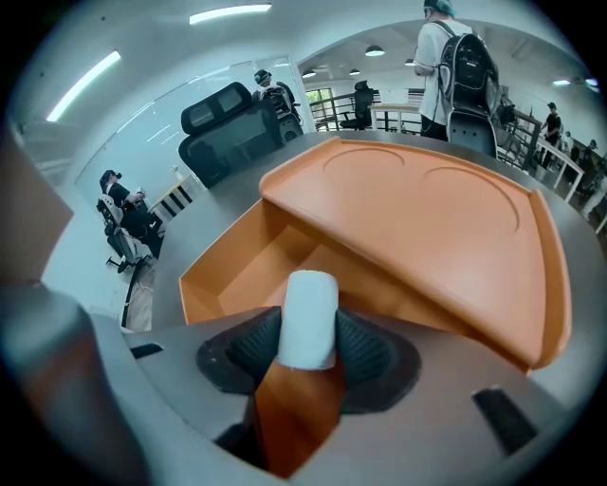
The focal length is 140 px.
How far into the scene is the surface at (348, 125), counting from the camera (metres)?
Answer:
That's 2.223 metres.
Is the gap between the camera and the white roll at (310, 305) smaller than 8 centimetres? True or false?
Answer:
false
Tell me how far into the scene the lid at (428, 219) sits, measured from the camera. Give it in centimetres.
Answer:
7.4 centimetres from the camera.
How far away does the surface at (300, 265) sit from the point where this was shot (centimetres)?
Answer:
Estimated at 15.5 centimetres.
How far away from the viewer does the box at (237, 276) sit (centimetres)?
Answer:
Roughly 17.2 centimetres.
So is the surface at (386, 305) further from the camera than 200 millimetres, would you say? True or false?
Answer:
false
